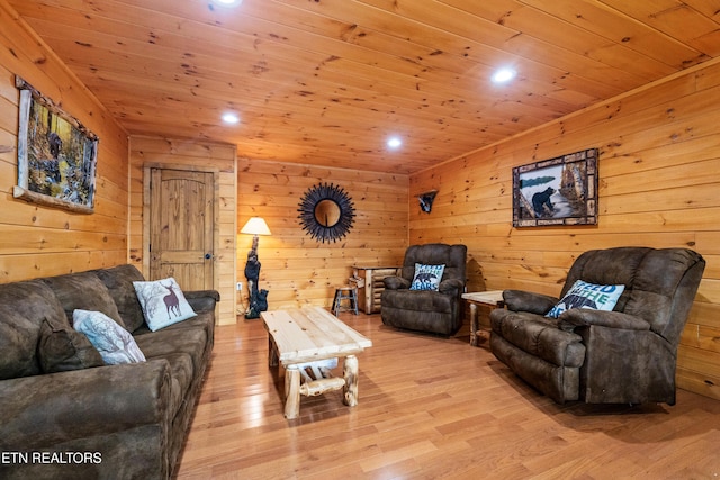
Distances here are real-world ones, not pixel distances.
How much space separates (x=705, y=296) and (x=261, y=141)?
14.0ft

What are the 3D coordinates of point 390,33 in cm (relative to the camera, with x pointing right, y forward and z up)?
(18, 188, 123)

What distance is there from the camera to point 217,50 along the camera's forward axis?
2.04 metres

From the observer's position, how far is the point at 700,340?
7.26ft

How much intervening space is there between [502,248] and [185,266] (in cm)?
381

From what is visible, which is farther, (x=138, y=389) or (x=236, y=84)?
(x=236, y=84)

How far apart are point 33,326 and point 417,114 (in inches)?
120

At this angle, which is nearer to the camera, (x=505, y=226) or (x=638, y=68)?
(x=638, y=68)

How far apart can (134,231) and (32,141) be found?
2.03 m

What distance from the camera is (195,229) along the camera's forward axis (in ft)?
12.8

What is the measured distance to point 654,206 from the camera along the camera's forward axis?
246 centimetres

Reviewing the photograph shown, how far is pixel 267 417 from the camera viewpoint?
6.42 ft

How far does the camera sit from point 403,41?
6.42 feet

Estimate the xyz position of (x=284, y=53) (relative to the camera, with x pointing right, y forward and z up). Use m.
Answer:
(-0.50, 2.09, 1.23)

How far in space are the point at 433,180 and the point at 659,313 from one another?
11.1 feet

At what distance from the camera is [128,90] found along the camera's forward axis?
2.59 meters

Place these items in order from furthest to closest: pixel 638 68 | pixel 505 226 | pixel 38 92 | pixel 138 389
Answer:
pixel 505 226
pixel 638 68
pixel 38 92
pixel 138 389

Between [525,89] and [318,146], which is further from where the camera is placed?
[318,146]

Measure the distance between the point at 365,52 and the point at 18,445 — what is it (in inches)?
95.9

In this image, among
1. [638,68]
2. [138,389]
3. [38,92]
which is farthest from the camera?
[638,68]

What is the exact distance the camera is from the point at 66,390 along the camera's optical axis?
1.07 meters

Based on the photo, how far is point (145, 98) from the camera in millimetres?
2736

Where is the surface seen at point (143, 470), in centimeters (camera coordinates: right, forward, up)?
(-77, 113, -82)
